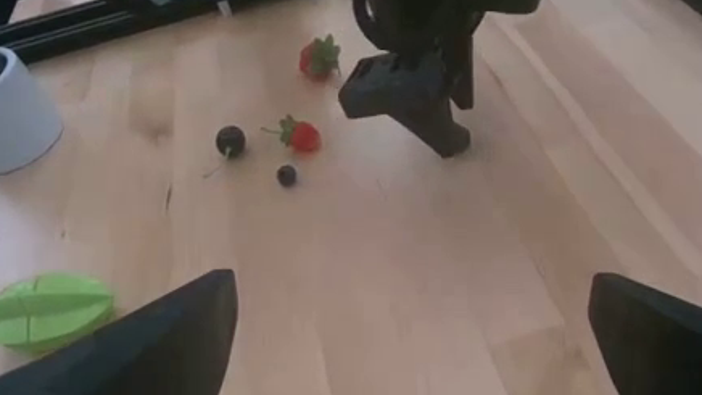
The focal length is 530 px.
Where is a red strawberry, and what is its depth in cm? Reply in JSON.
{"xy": [319, 55], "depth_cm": 47.1}
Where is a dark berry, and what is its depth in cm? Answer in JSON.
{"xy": [287, 173], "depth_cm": 40.4}
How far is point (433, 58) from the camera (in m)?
0.292
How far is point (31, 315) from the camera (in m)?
0.324
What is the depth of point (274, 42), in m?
0.542
